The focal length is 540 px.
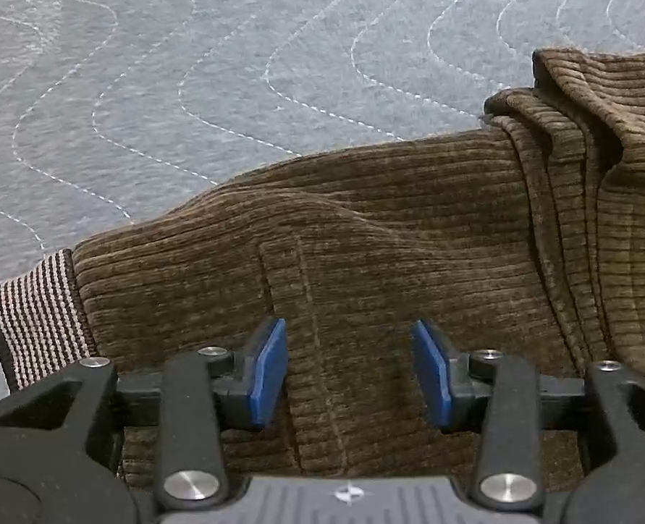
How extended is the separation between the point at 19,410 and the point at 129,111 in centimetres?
25.9

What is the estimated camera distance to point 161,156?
29.5cm

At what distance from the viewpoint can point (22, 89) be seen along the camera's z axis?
0.310 meters

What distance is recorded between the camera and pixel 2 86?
0.311 m

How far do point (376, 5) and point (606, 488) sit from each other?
353mm

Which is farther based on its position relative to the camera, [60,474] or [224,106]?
[224,106]

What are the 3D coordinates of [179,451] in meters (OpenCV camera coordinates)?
(-0.021, 0.028, 0.075)

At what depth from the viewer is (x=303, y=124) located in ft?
1.005

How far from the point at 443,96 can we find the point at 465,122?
0.022 meters

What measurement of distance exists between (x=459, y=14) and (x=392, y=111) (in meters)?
0.109

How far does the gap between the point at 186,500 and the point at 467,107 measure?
30.2 centimetres

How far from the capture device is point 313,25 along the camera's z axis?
33.5cm

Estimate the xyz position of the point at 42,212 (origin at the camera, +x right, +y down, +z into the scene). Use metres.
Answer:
(-0.158, -0.025, 0.277)

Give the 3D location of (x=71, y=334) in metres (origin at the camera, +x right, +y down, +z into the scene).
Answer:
(-0.092, 0.028, 0.183)

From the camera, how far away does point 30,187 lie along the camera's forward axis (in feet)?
0.931

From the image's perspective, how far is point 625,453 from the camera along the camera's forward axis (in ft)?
0.217

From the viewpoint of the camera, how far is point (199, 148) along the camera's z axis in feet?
0.975

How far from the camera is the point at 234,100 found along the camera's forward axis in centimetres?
31.0

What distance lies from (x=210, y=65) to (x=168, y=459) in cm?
29.2
